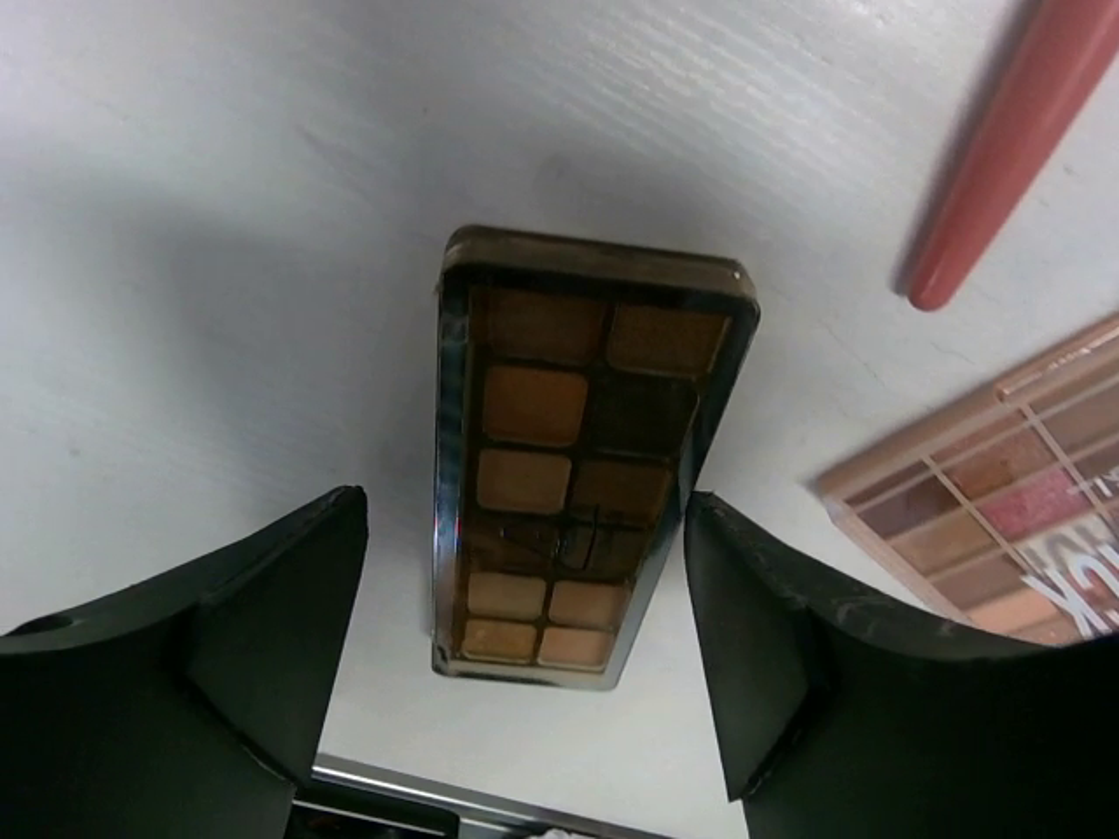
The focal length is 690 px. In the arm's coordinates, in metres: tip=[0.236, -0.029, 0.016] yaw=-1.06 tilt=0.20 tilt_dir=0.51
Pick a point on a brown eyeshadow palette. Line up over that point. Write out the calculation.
Brown eyeshadow palette: at (586, 457)
Spot straight below the gripper: (521, 503)
Offset right in the image: about 0.013 m
Offset up in the image: about 0.015 m
Image right, in the arm's axes = (cos(yaw), sin(yaw)) = (cos(-1.06), sin(-1.06)) = (0.489, -0.872)
Image up, in the arm's axes = (-sin(yaw), cos(yaw)) = (0.872, 0.489)
Move = offset right * image right + offset up * image up = 0.013 * (0.489, -0.872) + 0.015 * (0.872, 0.489) = (0.019, -0.004) m
New position = tip + move = (0.236, -0.029) + (0.019, -0.004) = (0.255, -0.033) m
Length of the move = sqrt(0.019^2 + (-0.004)^2) = 0.019 m
Lined up before moving (within 0.02 m)? 0.019 < 0.02, so yes
